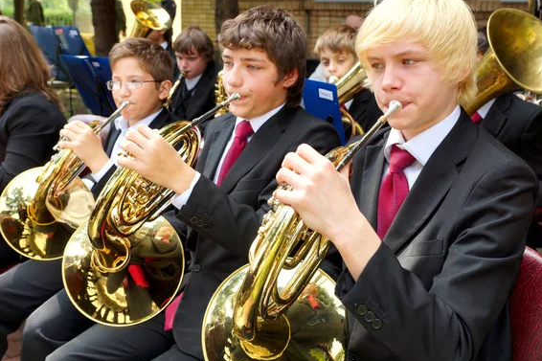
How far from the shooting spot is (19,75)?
3.34 meters

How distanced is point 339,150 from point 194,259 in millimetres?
893

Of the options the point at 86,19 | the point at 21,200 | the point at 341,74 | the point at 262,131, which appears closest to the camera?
the point at 262,131

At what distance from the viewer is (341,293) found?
4.68 feet

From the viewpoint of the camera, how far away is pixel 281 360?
5.51 feet

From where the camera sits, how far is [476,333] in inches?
54.1

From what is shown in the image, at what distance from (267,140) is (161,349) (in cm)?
83

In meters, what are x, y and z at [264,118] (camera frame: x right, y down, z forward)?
(-0.02, -0.22, 2.37)

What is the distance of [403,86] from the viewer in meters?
1.53

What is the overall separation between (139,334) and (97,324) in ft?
0.79

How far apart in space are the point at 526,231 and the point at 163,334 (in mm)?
1354

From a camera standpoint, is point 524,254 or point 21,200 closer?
point 524,254

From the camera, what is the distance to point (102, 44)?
686cm

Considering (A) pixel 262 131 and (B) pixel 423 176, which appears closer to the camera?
(B) pixel 423 176

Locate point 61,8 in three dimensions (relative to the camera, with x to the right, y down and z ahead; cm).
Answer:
(-556, -458, 1748)

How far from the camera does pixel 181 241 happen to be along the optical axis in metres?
2.41

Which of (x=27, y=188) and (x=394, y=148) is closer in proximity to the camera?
(x=394, y=148)

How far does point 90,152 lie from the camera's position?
262 cm

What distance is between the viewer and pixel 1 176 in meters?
3.08

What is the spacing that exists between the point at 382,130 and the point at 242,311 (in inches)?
26.5

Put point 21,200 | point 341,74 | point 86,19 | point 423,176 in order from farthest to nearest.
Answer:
point 86,19
point 341,74
point 21,200
point 423,176

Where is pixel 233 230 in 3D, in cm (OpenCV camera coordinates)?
(-11, 15, 200)

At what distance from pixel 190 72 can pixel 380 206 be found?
156 inches
